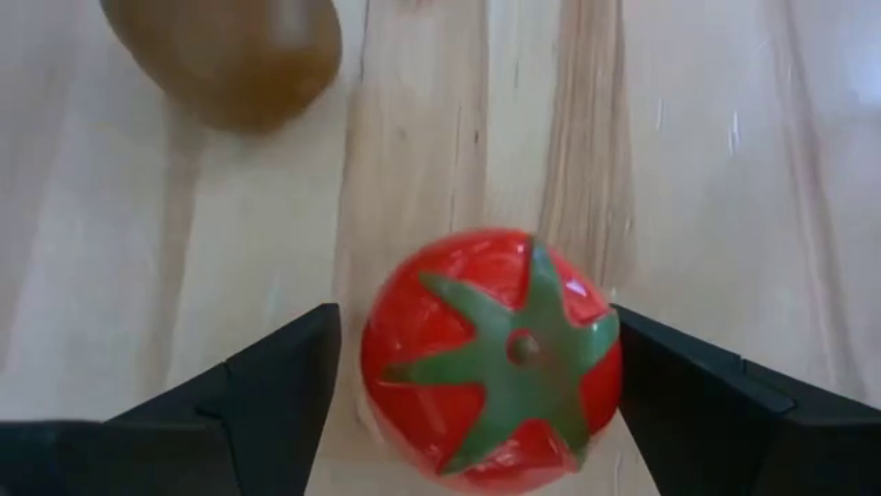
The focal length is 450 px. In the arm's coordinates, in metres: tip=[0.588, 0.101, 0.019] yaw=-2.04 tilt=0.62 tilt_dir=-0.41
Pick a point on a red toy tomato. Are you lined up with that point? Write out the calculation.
Red toy tomato: at (489, 360)
Going straight down, the gripper lands at: (482, 322)
Offset right in the image ≈ 0.000 m
Offset up in the image ≈ -0.009 m
Image right, in the arm's axes = (cos(yaw), sin(yaw)) = (cos(-2.04), sin(-2.04)) = (-0.452, -0.892)
Image up, in the arm's axes = (-sin(yaw), cos(yaw)) = (0.892, -0.452)
Move = offset right × image right + offset up × image up = 0.000 × (-0.452, -0.892) + (-0.009) × (0.892, -0.452) = (-0.008, 0.004) m
Target = tip + move = (0.588, 0.101) + (-0.008, 0.004) = (0.580, 0.105) m
Length of the move = √((-0.008)² + 0.004²) = 0.009 m
Lined up (within 0.02 m)? 0.009 < 0.02, so yes
